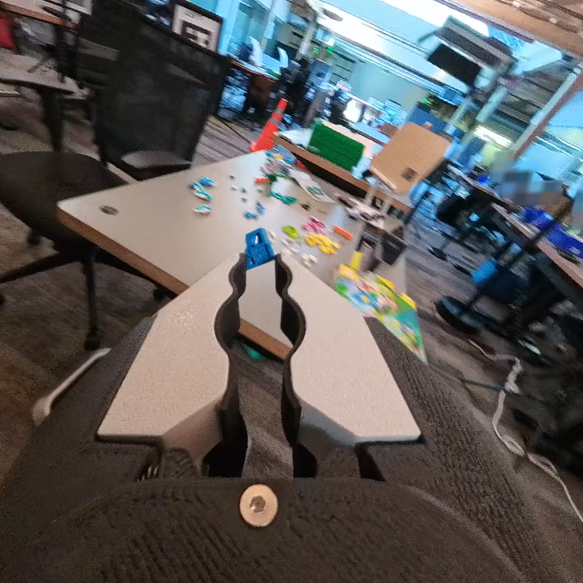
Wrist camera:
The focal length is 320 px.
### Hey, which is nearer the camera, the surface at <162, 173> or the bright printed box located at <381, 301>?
the bright printed box located at <381, 301>

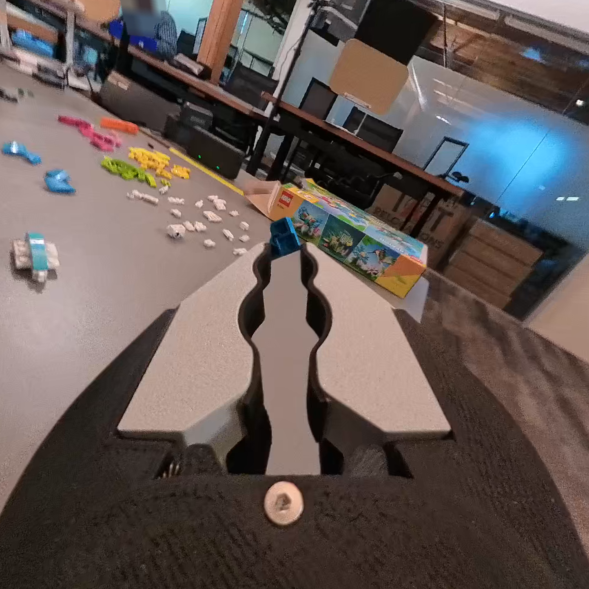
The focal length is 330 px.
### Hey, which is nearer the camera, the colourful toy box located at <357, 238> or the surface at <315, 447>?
the surface at <315, 447>

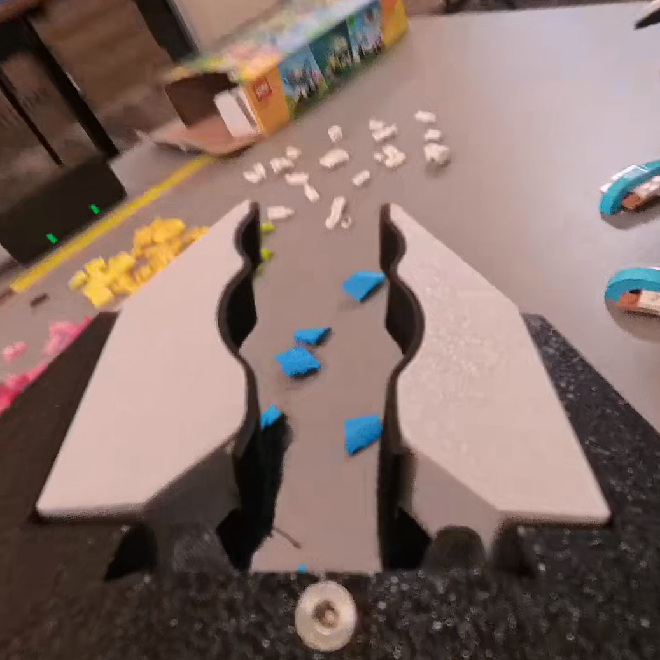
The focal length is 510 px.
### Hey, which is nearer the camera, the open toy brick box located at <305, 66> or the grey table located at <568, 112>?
the grey table

